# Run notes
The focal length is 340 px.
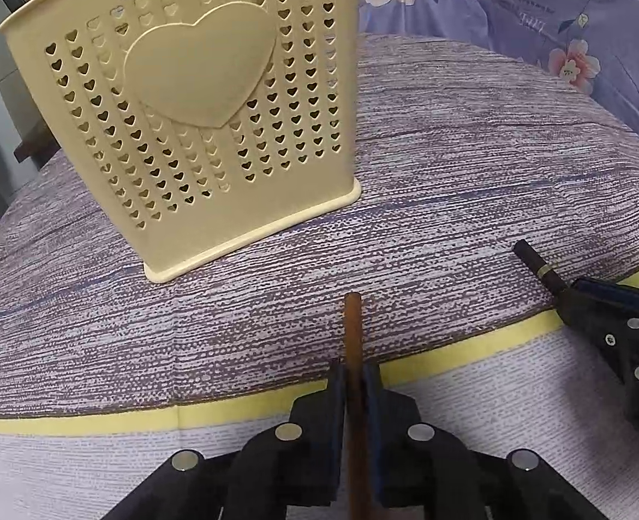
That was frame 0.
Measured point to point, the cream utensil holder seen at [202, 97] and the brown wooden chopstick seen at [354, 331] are 11.2 cm apart.
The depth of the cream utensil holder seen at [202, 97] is 11.3 cm.
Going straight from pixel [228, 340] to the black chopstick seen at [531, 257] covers 15.2 cm.
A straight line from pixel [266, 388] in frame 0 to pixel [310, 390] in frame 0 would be 1.8 cm long.
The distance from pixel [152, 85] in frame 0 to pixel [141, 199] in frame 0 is 5.3 cm.
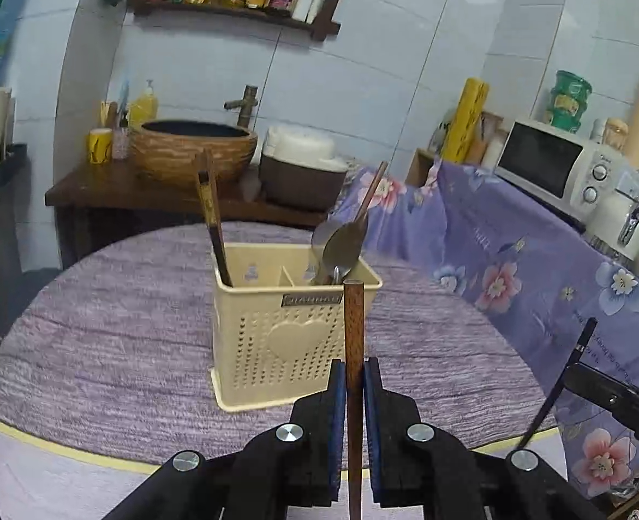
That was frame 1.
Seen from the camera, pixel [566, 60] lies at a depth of 88.6 cm.
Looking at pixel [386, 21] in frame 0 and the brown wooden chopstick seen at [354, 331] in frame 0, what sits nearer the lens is the brown wooden chopstick seen at [354, 331] in frame 0.
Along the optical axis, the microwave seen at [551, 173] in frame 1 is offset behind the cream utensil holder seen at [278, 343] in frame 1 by 55.1 cm.
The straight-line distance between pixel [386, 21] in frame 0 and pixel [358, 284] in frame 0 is 67.5 cm.
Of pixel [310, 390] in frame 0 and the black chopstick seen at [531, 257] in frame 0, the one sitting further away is the black chopstick seen at [531, 257] in frame 0.
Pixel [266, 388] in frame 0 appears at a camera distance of 12.7 cm.
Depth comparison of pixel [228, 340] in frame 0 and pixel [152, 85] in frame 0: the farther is pixel [228, 340] in frame 0.
